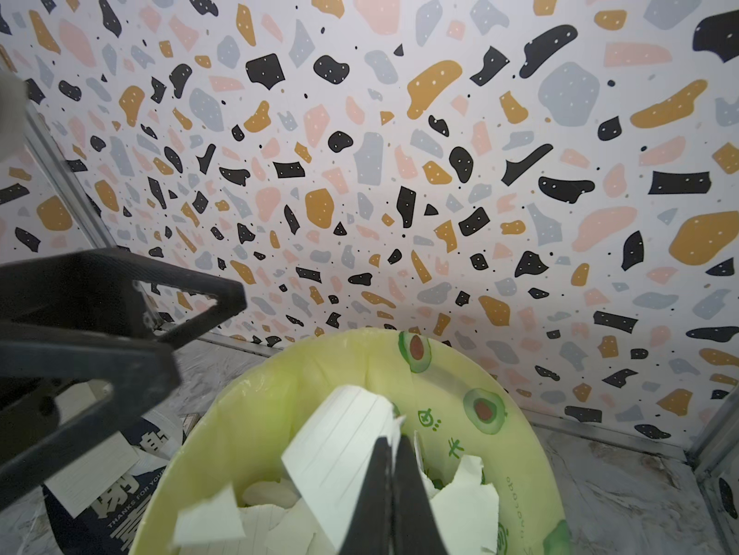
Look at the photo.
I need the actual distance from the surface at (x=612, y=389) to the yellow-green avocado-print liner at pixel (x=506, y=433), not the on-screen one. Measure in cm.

36.8 cm

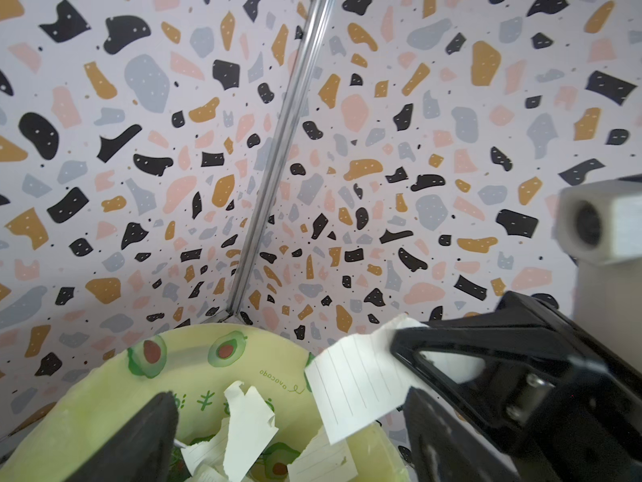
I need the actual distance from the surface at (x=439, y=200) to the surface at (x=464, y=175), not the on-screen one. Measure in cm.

5.0 cm

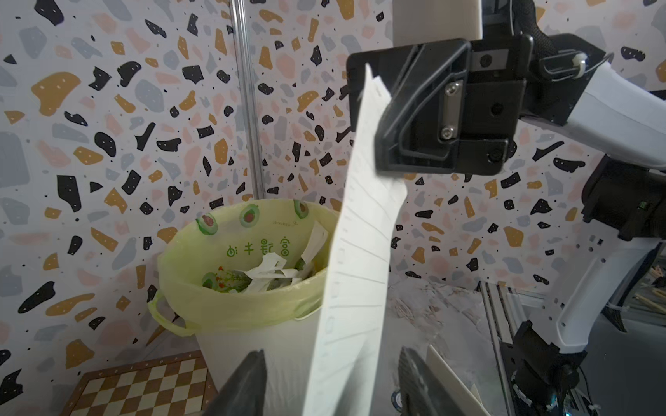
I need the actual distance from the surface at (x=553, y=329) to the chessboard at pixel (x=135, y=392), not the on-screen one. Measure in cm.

70.6 cm

